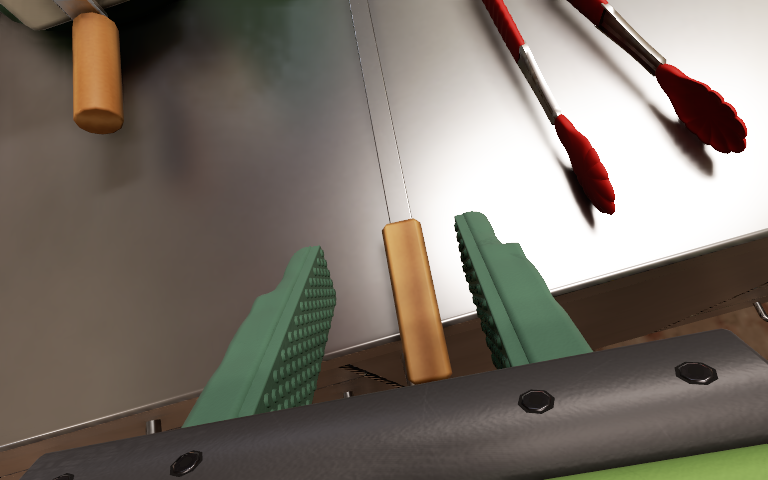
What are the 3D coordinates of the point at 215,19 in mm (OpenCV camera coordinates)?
(-114, -150, 330)

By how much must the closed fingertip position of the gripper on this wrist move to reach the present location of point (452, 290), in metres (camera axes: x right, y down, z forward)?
(0.030, 0.018, 0.055)

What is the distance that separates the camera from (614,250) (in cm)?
23.4

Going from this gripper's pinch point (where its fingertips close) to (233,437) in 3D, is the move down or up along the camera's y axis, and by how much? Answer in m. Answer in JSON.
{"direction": "down", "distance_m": 0.023}

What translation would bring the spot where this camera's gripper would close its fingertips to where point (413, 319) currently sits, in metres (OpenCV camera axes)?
(0.010, 0.030, 0.040)

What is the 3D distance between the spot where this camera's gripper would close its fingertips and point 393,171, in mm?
92

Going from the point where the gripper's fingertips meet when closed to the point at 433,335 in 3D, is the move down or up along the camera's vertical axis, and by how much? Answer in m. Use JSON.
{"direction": "down", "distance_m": 0.036}

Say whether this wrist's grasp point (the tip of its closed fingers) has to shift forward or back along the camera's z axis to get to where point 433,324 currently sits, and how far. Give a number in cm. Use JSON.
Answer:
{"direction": "forward", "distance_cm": 3.7}

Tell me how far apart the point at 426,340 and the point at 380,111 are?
13.5 centimetres

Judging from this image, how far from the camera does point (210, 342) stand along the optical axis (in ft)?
0.830

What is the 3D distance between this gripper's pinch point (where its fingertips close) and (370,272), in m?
0.067

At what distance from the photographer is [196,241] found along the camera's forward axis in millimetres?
275

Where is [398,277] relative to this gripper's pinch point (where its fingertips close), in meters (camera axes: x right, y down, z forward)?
(0.003, 0.011, 0.048)

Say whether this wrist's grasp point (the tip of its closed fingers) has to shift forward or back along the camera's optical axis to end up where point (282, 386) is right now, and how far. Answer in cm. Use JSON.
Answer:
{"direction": "back", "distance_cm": 7.3}

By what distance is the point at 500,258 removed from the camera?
0.134 m

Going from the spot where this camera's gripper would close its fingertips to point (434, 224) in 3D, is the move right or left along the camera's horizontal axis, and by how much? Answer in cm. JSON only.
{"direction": "right", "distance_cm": 2.3}

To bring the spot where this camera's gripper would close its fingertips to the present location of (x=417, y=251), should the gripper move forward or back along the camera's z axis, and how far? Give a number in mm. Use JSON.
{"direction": "forward", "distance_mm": 50}

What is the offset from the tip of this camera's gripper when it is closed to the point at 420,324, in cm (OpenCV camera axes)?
(1.3, 3.2, 3.8)
